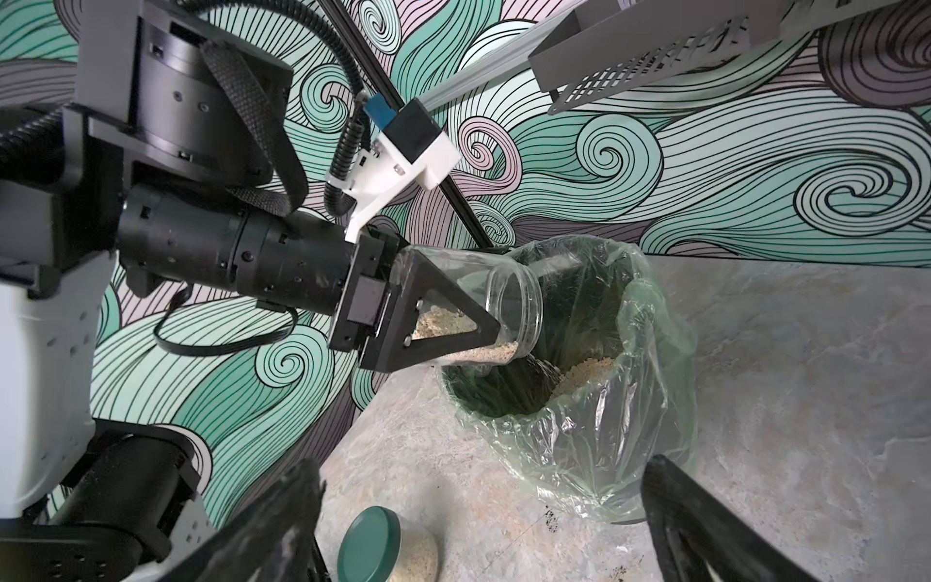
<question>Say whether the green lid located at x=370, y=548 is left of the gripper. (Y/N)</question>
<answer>Y</answer>
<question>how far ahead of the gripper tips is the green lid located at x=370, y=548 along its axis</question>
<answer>15.3 centimeters</answer>
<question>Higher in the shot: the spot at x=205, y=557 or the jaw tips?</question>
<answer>the jaw tips</answer>
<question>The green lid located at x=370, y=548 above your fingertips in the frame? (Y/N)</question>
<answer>N</answer>
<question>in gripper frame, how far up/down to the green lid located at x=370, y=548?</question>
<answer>34.3 centimeters down</answer>
